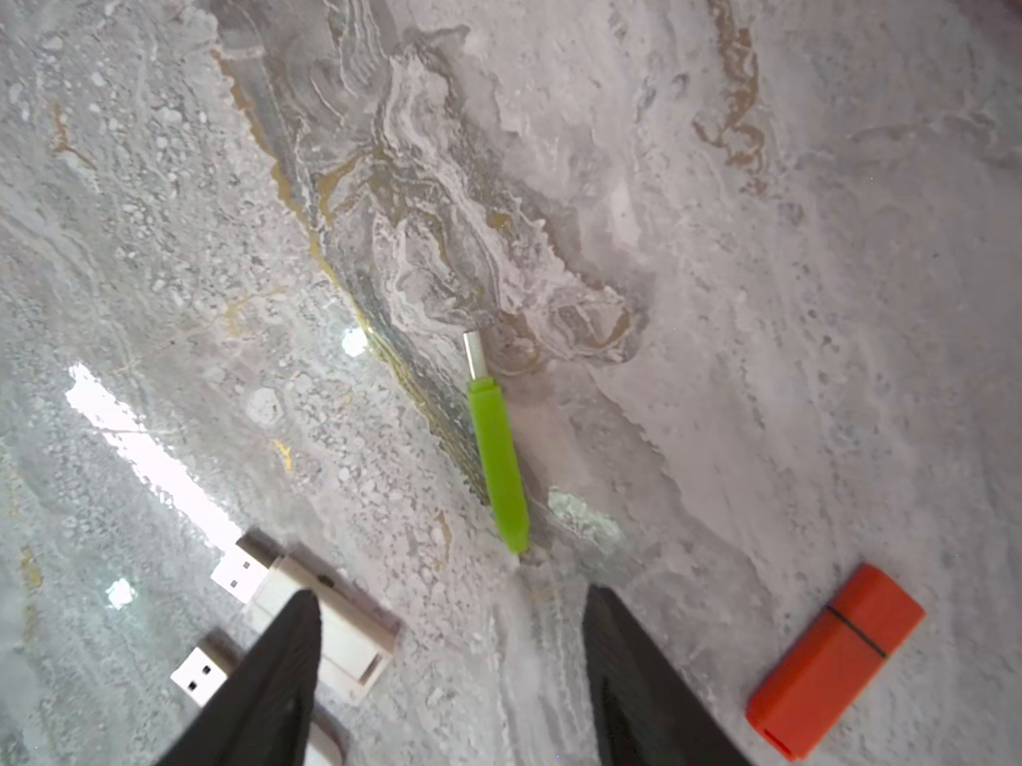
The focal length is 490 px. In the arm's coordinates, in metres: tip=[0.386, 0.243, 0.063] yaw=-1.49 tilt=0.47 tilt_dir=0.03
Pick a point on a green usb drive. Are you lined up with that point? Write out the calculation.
Green usb drive: pixel (493, 455)
Where the gripper would land: (445, 526)
Offset right in the image ≈ 0.012 m
Offset up in the image ≈ 0.024 m
Image right, in the arm's axes = (cos(yaw), sin(yaw)) = (cos(-1.49), sin(-1.49)) = (0.081, -0.997)
Image up, in the arm's axes = (-sin(yaw), cos(yaw)) = (0.997, 0.081)
Move = offset right × image right + offset up × image up = 0.012 × (0.081, -0.997) + 0.024 × (0.997, 0.081) = (0.025, -0.010) m
Goal = tip + move = (0.386, 0.243) + (0.025, -0.010) = (0.411, 0.233) m
Length of the move = √(0.025² + (-0.010)²) = 0.027 m
Lined up (within 0.02 m)? 0.027 ≥ 0.02, so no
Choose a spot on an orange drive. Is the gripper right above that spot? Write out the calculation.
Orange drive: pixel (832, 659)
Where the gripper would land: (445, 526)
Offset right in the image ≈ 0.109 m
Offset up in the image ≈ -0.031 m
Image right, in the arm's axes = (cos(yaw), sin(yaw)) = (cos(-1.49), sin(-1.49)) = (0.081, -0.997)
Image up, in the arm's axes = (-sin(yaw), cos(yaw)) = (0.997, 0.081)
Move = offset right × image right + offset up × image up = 0.109 × (0.081, -0.997) + (-0.031) × (0.997, 0.081) = (-0.022, -0.111) m
Goal = tip + move = (0.386, 0.243) + (-0.022, -0.111) = (0.364, 0.132) m
Length of the move = √((-0.022)² + (-0.111)²) = 0.113 m
Lined up (within 0.02 m)? 0.113 ≥ 0.02, so no
